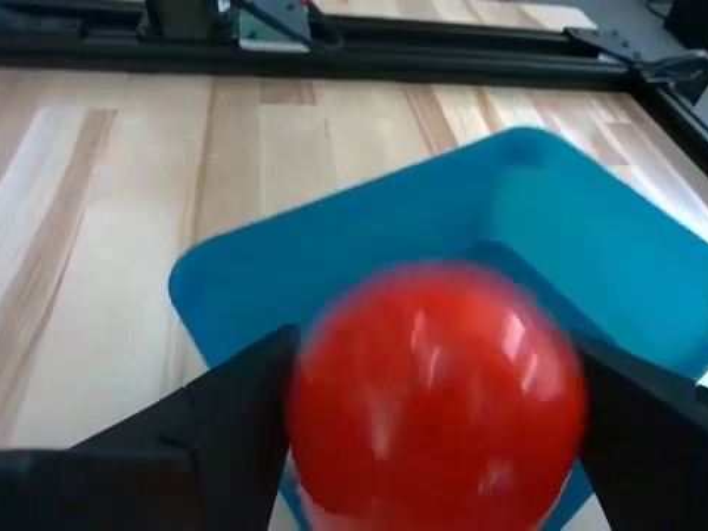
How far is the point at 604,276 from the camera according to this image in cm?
22.0

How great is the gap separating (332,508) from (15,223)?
0.780ft

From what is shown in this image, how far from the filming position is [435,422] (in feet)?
0.230

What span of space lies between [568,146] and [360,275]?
11.3 cm

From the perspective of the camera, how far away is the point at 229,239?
160mm

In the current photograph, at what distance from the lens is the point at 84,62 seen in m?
0.331

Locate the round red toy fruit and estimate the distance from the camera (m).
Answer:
[434, 387], 0.070 m

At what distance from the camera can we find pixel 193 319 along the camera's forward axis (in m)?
0.153

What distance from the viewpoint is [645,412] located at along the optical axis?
0.234 feet

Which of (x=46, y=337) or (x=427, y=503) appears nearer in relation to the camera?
(x=427, y=503)

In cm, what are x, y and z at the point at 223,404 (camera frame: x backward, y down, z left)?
(-6.9, 2.0, 1.8)

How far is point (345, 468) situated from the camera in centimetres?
7.4

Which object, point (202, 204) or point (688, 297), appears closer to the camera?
point (688, 297)

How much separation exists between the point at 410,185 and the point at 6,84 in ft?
0.922

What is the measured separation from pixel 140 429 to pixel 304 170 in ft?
0.787

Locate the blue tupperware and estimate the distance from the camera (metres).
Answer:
[617, 252], 0.210 metres

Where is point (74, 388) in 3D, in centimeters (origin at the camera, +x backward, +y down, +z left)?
(-19.2, 4.7, 10.7)

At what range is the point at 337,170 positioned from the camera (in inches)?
11.54

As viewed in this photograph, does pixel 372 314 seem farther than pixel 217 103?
No
